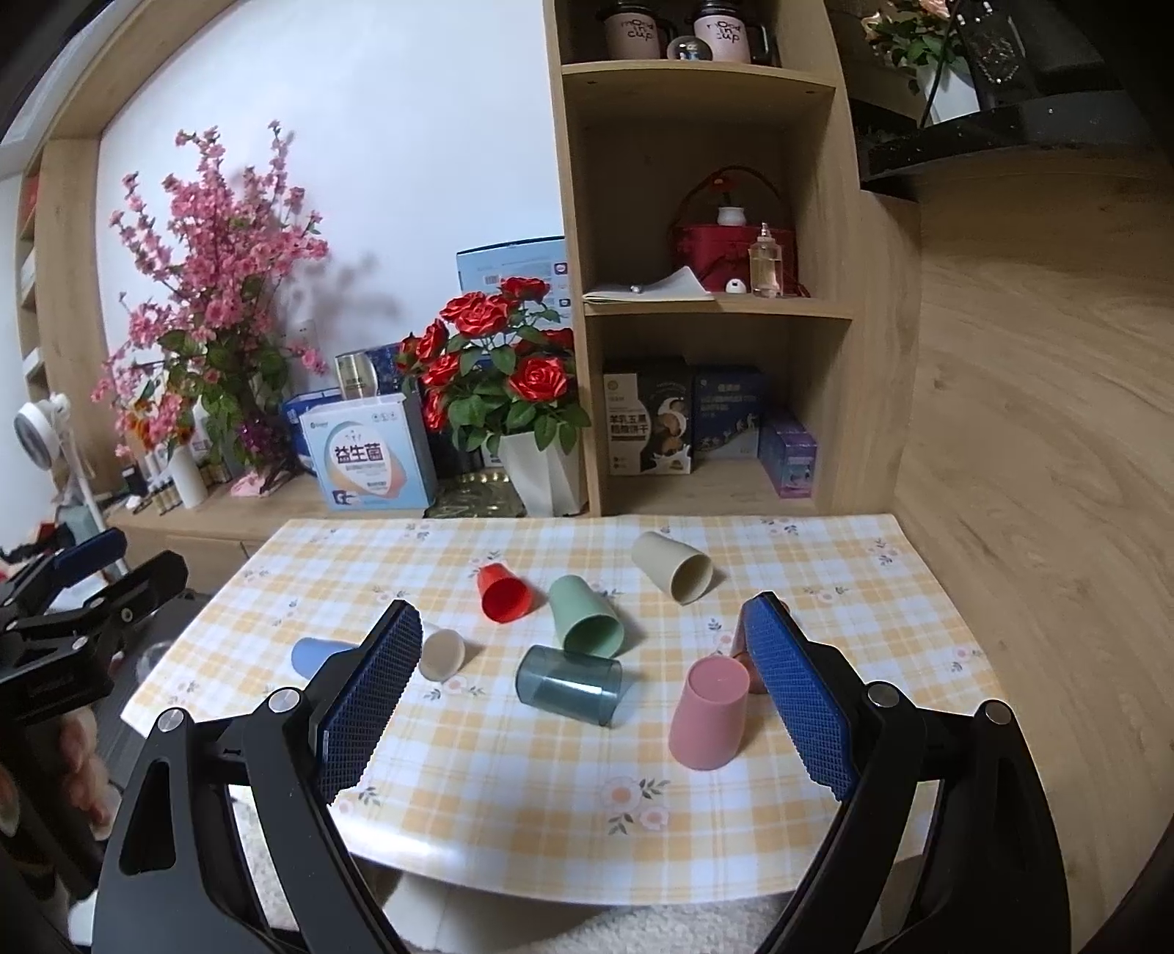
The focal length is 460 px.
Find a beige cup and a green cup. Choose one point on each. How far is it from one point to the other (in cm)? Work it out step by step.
Beige cup: at (682, 571), depth ≈ 57.7 cm
Green cup: at (577, 617), depth ≈ 45.9 cm
Gap in the image plane ≈ 14.0 cm
Depth gap = 57.7 − 45.9 = 11.8 cm
Straight-line distance = √(gap in the image plane² + depth gap²) = √(14.0² + 11.8²) = 18.3 cm
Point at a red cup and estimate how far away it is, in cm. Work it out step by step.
Position in the image: (507, 597)
Opposite edges: (480, 596), (529, 587)
Span in the image = √((529 − 480)² + (596 − 587)²) = 50 px
Actual span ≈ 6.2 cm
Depth = focal length × actual span / span in the image = 460 × 6.2 / 50 = 57.0 cm
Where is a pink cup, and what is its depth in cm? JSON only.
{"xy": [706, 730], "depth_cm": 32.1}
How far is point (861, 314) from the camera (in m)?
0.54
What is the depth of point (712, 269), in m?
0.71
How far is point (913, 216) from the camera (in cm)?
44.2
